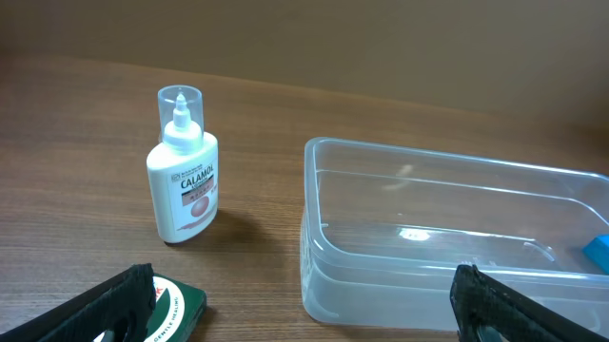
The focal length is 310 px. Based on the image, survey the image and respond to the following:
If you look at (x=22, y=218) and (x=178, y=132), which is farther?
(x=22, y=218)

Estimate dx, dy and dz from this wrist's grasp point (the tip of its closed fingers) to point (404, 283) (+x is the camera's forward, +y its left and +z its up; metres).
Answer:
(0.105, -0.066, -0.039)

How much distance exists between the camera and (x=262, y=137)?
441mm

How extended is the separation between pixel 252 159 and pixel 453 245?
0.256 m

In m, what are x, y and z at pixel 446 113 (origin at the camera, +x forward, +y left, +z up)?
(0.613, -0.283, 0.116)

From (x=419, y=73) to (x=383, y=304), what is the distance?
0.493 meters

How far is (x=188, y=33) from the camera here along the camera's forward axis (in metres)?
0.528

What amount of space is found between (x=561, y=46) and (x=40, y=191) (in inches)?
32.51

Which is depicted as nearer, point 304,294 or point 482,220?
point 304,294

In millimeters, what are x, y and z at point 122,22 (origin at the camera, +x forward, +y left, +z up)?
(512, 306, 251)

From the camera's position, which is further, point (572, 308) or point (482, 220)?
point (482, 220)

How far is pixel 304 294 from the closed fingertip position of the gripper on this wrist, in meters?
0.162

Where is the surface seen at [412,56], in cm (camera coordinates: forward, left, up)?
(56.9, -19.9, 21.3)

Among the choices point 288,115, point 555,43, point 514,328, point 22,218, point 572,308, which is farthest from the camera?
point 555,43

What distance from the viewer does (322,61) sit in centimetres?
56.8

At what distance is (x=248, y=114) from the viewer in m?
0.483

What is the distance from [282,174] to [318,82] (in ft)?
0.911

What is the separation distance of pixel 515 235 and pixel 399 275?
0.784 feet

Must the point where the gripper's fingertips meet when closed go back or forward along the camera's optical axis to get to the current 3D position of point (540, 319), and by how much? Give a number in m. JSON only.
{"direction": "back", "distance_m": 0.034}

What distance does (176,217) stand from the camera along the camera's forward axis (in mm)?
256

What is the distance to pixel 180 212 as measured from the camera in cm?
25.5

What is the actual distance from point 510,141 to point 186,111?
57.7 centimetres

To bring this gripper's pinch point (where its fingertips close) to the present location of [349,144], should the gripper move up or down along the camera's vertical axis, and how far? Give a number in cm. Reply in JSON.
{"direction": "up", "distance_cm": 5.6}

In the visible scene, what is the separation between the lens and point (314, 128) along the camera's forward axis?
18.92 inches

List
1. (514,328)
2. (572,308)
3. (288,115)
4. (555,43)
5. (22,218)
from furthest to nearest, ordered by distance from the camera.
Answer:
(555,43) > (288,115) > (22,218) > (572,308) > (514,328)

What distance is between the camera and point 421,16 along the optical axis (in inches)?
20.79

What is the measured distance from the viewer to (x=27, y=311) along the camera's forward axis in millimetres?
218
